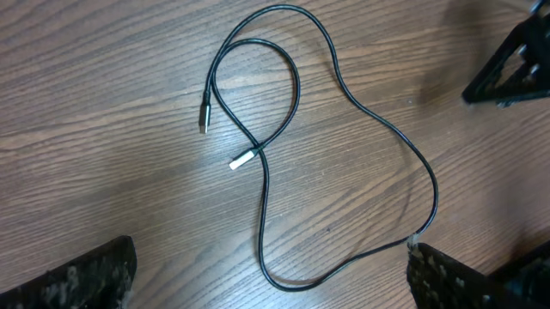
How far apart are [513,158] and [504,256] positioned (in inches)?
5.86

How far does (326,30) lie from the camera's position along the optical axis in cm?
32.6

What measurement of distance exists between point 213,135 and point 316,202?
142mm

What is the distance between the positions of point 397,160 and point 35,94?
0.394 meters

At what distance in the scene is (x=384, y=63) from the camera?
34.8 centimetres

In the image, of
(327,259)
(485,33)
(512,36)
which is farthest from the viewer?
(485,33)

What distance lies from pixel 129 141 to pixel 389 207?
31.3 cm

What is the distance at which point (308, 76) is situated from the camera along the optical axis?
32.1 cm

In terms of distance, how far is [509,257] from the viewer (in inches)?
16.59

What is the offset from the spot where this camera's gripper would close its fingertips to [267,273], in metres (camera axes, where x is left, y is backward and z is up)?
(0.008, -0.217, -0.099)

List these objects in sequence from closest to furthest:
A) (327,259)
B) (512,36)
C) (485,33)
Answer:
(512,36), (327,259), (485,33)

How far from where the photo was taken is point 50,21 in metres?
0.251

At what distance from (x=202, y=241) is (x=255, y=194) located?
0.246 feet

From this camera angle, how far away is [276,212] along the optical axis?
31.7 centimetres

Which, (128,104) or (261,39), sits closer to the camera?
(128,104)

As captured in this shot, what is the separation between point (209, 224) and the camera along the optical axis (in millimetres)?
297

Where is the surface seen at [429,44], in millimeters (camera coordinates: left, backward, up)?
(-202, -366, 146)

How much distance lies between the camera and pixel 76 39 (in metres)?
0.256

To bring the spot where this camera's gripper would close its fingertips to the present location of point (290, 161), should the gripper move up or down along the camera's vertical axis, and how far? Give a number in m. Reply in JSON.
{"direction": "up", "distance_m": 0.026}

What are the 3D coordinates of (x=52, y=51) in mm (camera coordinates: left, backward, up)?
(203, -252, 95)

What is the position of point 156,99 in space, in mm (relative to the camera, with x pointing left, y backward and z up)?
(119, -278, 56)

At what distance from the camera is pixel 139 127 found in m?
0.274

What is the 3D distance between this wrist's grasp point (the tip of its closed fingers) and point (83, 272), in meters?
0.054

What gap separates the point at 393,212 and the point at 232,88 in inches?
9.98

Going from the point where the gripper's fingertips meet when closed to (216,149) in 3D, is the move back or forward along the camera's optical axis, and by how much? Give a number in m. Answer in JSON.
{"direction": "forward", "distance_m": 0.200}

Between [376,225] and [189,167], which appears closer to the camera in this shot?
[189,167]

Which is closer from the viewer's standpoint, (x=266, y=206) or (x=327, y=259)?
(x=266, y=206)
